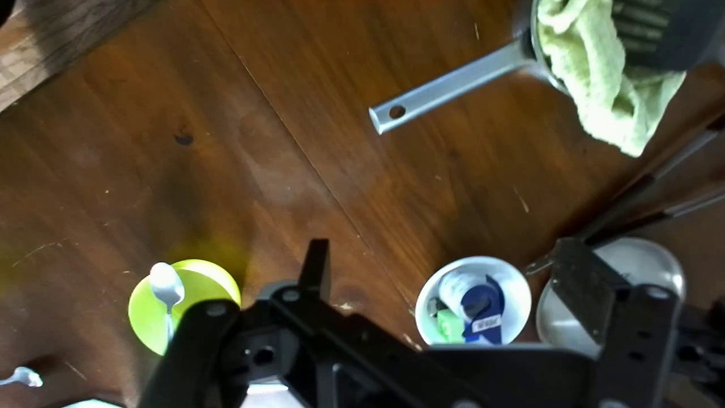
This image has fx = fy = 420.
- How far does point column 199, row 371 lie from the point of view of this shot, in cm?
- Approximately 8.6 cm.
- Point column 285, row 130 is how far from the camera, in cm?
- Maybe 44.3 cm.
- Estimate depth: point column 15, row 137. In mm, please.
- Around 430 mm.
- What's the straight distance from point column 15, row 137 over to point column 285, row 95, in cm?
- Looks like 28.2 cm.
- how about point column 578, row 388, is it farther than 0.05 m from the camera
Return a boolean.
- True
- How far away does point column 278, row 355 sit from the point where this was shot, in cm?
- Close to 11.5 cm.
